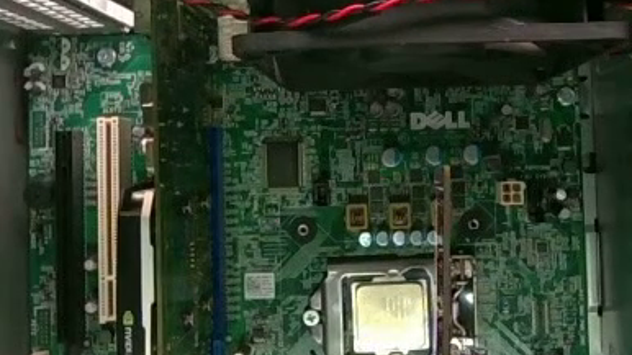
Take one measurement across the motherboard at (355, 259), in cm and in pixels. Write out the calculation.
Actual size ≈ 24.4 cm
Edge pixels: (30, 259), (583, 259)
Apparent size = 583 − 30 = 553 px
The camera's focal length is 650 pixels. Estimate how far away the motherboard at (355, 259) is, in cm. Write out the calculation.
Depth = focal length × actual size ÷ apparent size = 650 × 24.4 ÷ 553 = 28.7 cm
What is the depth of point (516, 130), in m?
0.291
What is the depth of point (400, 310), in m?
0.280
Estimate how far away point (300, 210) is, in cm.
28.6
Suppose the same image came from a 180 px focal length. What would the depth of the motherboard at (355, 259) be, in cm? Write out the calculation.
Depth = focal length × actual size ÷ apparent size = 180 × 24.4 ÷ 553 = 7.9 cm
